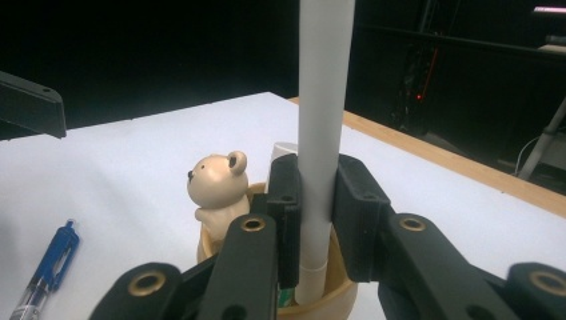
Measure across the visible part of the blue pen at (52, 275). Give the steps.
Actual size: about 1.6 cm
Opposite edges: (38, 268), (61, 280)
Size in the image = sqrt((61 - 38)^2 + (280 - 268)^2) = 26 px
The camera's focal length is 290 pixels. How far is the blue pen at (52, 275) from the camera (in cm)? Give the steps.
Depth = focal length * actual size / size in the image = 290 * 1.6 / 26 = 17.8 cm
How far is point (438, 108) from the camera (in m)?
1.846
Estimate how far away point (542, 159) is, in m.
1.313
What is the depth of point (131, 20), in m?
0.893
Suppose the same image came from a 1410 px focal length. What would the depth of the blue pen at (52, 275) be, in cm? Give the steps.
Depth = focal length * actual size / size in the image = 1410 * 1.6 / 26 = 86.8 cm
